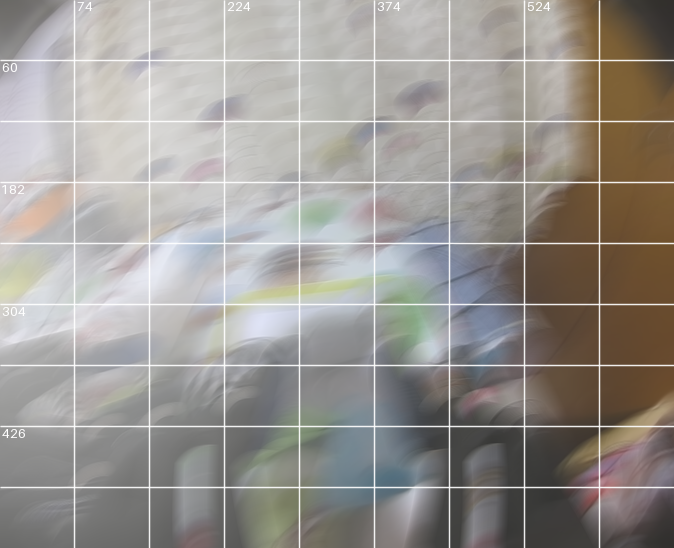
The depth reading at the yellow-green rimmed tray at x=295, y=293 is twenty-five centimetres.
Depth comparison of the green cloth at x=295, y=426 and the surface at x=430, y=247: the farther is the surface at x=430, y=247.
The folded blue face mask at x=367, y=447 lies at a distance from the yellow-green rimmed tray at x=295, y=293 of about sixteen centimetres.
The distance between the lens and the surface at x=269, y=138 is forty-eight centimetres.
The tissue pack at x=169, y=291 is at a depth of twenty-two centimetres.
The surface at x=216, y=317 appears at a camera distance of twenty-seven centimetres.
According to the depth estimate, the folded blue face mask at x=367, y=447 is twelve centimetres from the camera.
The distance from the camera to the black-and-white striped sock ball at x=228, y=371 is sixteen centimetres.
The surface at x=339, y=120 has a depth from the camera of forty-eight centimetres.
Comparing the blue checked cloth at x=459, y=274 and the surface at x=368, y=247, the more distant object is the blue checked cloth at x=459, y=274.
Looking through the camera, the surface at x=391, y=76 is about forty-three centimetres away.
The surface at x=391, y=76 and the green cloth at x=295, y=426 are sixty-three centimetres apart.
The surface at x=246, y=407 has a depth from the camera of seven centimetres.
